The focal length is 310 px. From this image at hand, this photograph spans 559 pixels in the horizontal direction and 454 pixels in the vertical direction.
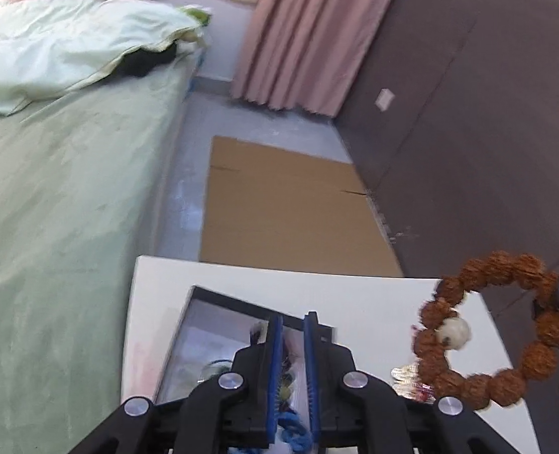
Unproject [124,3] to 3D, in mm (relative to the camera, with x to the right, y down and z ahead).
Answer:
(-412, -591, 574)

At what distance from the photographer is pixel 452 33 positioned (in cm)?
86.7

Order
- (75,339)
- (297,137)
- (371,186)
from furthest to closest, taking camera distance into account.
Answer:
(297,137) → (371,186) → (75,339)

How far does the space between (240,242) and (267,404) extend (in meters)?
0.88

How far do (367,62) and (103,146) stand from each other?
1505 mm

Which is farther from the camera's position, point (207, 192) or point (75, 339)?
point (207, 192)

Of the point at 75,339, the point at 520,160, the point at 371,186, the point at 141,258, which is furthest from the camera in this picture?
the point at 371,186

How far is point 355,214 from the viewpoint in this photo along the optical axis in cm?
122.7

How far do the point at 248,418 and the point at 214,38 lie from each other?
1712mm

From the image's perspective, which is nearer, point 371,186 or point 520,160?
point 520,160

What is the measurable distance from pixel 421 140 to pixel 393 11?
2.694ft

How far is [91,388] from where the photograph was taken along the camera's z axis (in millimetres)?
179

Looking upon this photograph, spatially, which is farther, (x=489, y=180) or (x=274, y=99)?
(x=274, y=99)

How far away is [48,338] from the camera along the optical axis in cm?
18.6

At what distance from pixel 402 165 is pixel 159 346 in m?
1.14

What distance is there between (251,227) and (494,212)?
0.75 m

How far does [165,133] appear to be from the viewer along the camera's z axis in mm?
487

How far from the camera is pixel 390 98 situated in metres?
1.24

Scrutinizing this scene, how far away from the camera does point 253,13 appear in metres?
1.31

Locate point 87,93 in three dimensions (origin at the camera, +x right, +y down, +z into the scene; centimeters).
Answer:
(-35.6, -24.9, 45.1)

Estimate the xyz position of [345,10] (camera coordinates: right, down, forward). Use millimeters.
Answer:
(313, -1091, 1243)

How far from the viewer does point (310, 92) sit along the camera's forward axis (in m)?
1.60

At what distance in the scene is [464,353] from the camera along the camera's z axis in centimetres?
30.4
